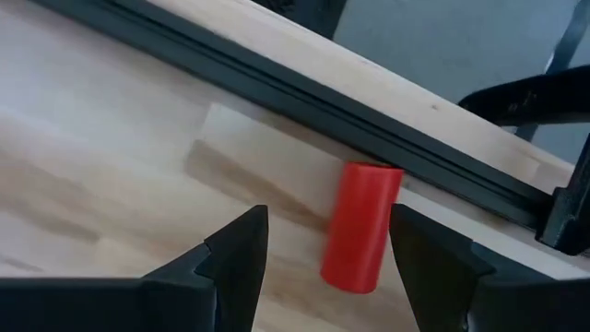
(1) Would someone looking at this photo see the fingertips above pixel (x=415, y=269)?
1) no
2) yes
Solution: 2
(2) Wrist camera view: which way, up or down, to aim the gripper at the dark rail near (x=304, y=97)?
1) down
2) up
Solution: 2
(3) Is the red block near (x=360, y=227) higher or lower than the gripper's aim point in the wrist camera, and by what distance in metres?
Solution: Down: 0.020 m.
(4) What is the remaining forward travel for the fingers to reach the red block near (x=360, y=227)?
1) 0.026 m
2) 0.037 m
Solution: 1
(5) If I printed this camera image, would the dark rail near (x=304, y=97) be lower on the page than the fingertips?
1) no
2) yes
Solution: 1
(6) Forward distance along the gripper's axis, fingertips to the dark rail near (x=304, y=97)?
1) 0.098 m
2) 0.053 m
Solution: 2
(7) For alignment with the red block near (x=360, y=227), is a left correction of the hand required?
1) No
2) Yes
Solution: 1
